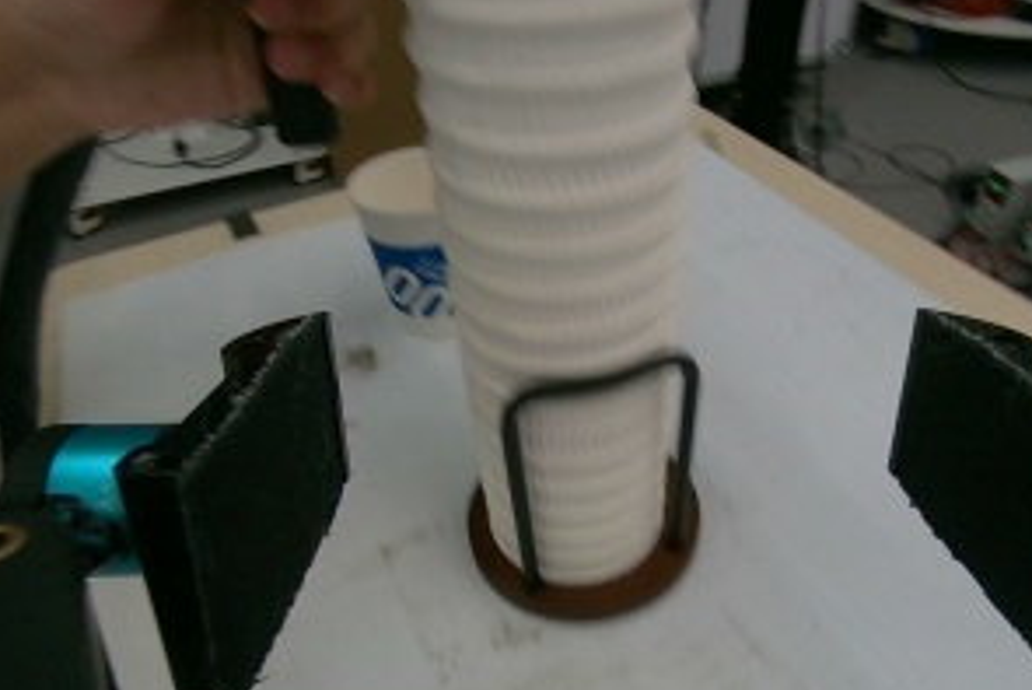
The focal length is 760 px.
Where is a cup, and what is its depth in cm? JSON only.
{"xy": [393, 183], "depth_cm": 43.1}
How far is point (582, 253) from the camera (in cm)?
21.6
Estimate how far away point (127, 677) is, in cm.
31.3
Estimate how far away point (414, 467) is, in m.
0.393
